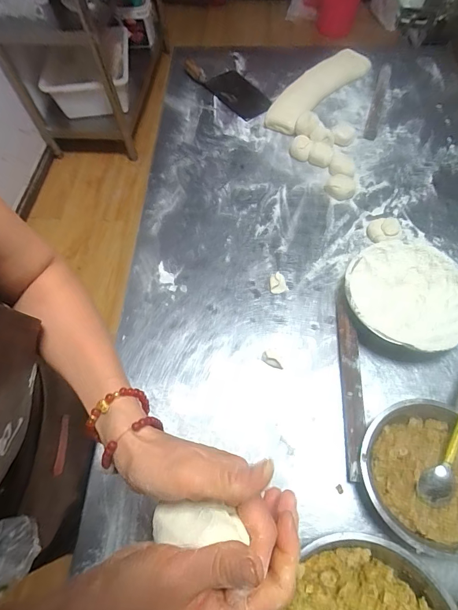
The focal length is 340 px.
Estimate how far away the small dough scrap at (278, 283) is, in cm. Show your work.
Endpoints: (279, 271), (279, 294)
Real size ≈ 4.1 cm
Apparent size = 294 - 271 = 23 px
Distance = focal length * real size / apparent size = 340 * 4.1 / 23 = 60.6 cm
